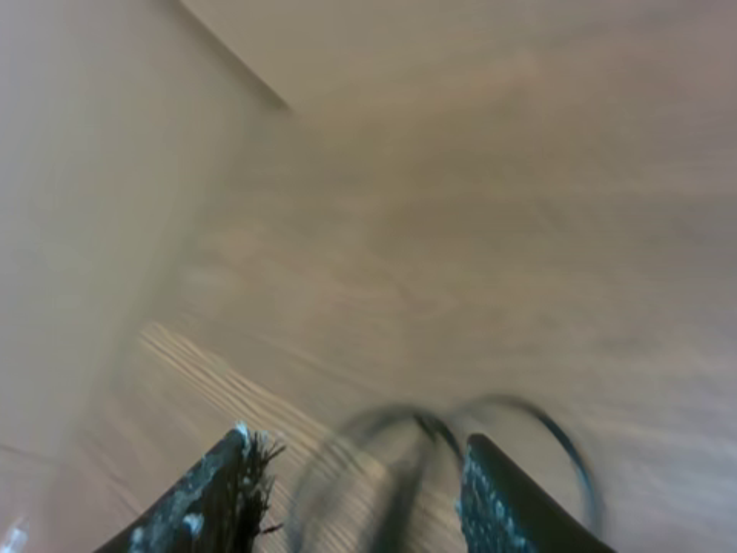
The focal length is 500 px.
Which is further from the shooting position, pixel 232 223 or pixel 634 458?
pixel 232 223

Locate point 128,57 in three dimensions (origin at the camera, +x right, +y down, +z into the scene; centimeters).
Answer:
(-33.9, -30.9, 69.7)

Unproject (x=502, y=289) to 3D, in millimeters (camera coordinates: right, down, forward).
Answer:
(91, 9, 339)

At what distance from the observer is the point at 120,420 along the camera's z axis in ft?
2.075

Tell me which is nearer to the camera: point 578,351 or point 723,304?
point 723,304

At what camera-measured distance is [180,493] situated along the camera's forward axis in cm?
6.7

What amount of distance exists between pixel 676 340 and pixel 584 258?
0.076m

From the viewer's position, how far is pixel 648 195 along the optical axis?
302 mm

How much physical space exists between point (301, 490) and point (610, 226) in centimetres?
28.1

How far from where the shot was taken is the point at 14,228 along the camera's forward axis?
63.9 centimetres

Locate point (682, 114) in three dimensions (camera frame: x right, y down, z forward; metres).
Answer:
(0.201, -0.104, 0.315)

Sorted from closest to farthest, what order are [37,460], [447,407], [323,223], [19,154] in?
[447,407] < [323,223] < [19,154] < [37,460]

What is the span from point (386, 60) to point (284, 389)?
14.73 inches

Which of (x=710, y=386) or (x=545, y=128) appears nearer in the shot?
(x=710, y=386)

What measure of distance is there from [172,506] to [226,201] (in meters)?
0.742

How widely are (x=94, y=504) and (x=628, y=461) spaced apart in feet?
1.887

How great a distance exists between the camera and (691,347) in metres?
0.245

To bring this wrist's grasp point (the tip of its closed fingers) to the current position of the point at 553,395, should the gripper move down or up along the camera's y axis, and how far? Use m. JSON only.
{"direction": "down", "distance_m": 0.032}

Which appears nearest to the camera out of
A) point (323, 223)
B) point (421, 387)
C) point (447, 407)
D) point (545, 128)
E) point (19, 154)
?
point (447, 407)

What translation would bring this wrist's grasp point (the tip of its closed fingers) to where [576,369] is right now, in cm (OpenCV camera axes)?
(11.6, 1.8, 18.3)

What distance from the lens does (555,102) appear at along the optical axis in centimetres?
39.6

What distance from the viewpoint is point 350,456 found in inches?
13.93

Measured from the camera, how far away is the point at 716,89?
0.307 meters

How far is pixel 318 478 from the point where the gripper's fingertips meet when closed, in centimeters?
29.3

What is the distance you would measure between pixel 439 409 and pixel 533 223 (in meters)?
0.144

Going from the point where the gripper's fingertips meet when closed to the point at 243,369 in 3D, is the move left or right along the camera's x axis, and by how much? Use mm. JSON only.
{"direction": "left", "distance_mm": 126}

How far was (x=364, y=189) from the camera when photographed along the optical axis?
1.711 feet
